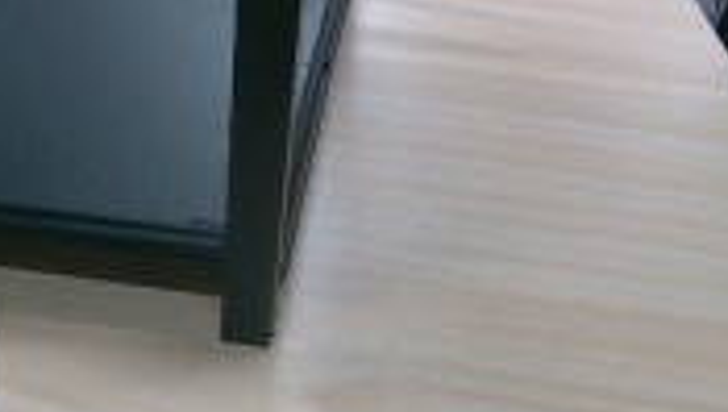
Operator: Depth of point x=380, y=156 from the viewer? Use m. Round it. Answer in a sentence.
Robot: From the lens, point x=380, y=156 is about 0.19 m away.
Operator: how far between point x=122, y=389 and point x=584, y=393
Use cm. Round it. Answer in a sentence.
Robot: Measured in 3D, the distance from point x=122, y=389 to point x=584, y=393 is 7 cm.
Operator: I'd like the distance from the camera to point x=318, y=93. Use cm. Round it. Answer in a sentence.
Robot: The distance from the camera to point x=318, y=93 is 19 cm.
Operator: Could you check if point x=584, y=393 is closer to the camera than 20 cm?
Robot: yes
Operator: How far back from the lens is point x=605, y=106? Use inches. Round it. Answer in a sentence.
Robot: In camera coordinates, point x=605, y=106 has a depth of 9 in.
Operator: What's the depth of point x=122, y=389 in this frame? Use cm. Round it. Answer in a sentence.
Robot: From where the picture was taken, point x=122, y=389 is about 13 cm away.
